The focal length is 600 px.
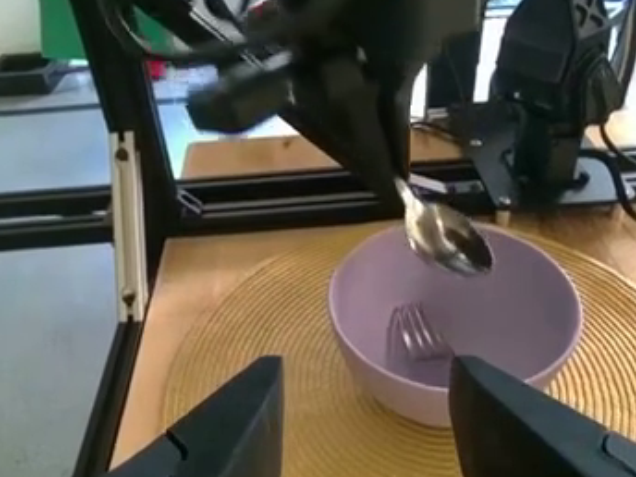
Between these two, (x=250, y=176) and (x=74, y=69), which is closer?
(x=250, y=176)

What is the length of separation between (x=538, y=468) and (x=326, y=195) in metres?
0.519

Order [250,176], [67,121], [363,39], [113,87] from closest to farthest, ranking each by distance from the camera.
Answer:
1. [363,39]
2. [113,87]
3. [250,176]
4. [67,121]

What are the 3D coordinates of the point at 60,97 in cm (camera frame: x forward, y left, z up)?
(297.8, 126.8, 69.2)

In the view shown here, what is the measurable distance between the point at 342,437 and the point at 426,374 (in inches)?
2.92

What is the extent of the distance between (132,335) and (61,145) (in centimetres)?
234.5

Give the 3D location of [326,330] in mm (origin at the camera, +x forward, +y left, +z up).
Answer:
(442, -6, -69)

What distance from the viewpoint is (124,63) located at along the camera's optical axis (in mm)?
456

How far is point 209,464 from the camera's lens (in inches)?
2.54

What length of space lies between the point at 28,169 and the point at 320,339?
2.294 metres

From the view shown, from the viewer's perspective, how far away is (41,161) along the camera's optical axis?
243.8 centimetres

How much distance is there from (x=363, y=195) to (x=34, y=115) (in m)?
2.690

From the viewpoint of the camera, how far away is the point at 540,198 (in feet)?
1.752

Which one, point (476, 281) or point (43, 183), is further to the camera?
point (43, 183)

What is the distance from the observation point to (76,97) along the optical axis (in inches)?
116.75

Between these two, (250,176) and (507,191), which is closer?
(507,191)

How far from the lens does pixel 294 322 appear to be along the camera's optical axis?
0.451 meters

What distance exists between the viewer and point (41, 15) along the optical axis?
3.040 meters

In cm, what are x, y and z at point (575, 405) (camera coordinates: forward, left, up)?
(37.3, -16.4, -10.7)

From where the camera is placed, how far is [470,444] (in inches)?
3.61

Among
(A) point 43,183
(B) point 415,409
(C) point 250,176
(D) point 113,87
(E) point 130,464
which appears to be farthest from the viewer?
(A) point 43,183

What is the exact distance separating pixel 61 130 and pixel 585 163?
2548 millimetres

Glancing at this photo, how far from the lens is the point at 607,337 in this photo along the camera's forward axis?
42.0 centimetres
